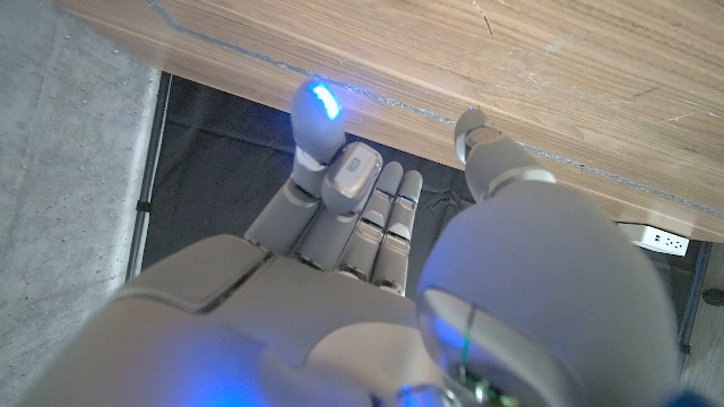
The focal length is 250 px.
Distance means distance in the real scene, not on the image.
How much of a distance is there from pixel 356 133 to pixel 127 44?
475 mm

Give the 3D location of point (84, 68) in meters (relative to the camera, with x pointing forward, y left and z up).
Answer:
(0.469, 0.527, 0.249)

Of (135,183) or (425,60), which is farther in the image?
(135,183)

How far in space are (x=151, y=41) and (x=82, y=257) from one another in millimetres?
467

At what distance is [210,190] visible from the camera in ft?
2.174

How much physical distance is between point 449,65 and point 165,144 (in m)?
0.714

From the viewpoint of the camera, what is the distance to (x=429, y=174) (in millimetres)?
673

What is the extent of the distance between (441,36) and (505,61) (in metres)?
0.065

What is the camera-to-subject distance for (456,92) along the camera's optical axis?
1.025 ft

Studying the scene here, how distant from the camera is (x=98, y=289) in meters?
0.622

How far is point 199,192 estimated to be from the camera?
66.2 centimetres

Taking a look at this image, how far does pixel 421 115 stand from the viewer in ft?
1.350

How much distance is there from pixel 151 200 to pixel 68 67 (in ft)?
0.982

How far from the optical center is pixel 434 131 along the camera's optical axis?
462 mm

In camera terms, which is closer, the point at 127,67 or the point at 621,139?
the point at 621,139

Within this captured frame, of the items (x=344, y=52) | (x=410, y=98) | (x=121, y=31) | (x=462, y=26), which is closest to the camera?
(x=462, y=26)

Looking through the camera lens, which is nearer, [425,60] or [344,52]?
[425,60]

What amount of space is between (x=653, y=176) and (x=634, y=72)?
28.1 centimetres

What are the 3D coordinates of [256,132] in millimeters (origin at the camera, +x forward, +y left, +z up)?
(652, 285, 191)

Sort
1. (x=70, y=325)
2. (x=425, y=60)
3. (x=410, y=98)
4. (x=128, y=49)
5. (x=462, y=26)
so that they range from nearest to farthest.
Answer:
(x=462, y=26) → (x=425, y=60) → (x=410, y=98) → (x=128, y=49) → (x=70, y=325)

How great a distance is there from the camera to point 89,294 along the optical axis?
23.72 inches

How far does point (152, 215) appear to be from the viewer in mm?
662

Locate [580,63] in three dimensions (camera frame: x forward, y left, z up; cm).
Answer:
(21.5, -18.4, 11.8)
